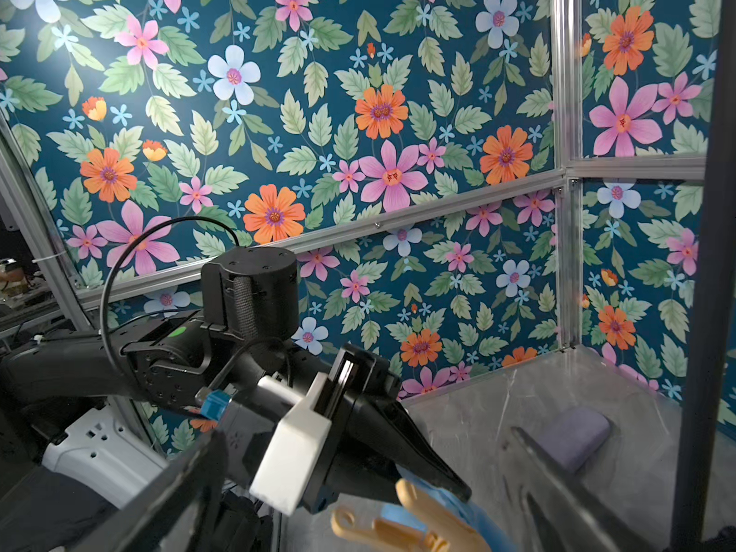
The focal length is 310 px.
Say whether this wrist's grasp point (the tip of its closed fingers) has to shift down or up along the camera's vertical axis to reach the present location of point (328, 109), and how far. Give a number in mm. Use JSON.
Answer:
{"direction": "up", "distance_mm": 332}

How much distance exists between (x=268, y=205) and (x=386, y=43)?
344 millimetres

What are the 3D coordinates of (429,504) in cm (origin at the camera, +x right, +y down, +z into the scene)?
(1.4, 4.8, 7.1)

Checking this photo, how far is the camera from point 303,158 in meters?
0.569

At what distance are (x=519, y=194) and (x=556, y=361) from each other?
37.8cm

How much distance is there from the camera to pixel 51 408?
318mm

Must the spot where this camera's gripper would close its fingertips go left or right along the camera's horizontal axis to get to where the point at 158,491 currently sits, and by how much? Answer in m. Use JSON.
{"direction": "left", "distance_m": 0.041}

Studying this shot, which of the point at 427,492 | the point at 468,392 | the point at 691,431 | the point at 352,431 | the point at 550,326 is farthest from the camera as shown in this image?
the point at 550,326

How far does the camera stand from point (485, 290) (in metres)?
0.747

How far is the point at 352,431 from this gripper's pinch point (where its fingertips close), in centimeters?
10.7

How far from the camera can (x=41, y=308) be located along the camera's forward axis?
2.013ft

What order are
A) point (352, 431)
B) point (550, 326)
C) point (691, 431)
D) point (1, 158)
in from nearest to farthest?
point (352, 431)
point (691, 431)
point (1, 158)
point (550, 326)

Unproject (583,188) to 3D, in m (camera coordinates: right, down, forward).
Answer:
(0.460, -0.175, 0.682)

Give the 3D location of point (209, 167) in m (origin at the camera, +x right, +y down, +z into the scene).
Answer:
(-0.285, -0.183, 0.538)

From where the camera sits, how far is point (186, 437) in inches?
27.07

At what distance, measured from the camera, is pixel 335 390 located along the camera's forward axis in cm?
20.4

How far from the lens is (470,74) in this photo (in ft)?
1.947

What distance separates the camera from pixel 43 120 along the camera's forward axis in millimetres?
467

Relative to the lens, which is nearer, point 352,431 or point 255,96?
point 352,431

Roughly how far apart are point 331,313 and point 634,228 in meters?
0.602

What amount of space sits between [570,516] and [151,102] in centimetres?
66.7

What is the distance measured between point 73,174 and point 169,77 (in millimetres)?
223

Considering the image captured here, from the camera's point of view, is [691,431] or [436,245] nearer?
[691,431]

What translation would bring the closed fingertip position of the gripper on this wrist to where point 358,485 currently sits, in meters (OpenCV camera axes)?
(-0.002, 0.070, 0.093)

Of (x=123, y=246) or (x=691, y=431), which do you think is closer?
(x=691, y=431)

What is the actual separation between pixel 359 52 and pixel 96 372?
22.65 inches

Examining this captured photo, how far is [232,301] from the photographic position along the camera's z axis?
0.227 m
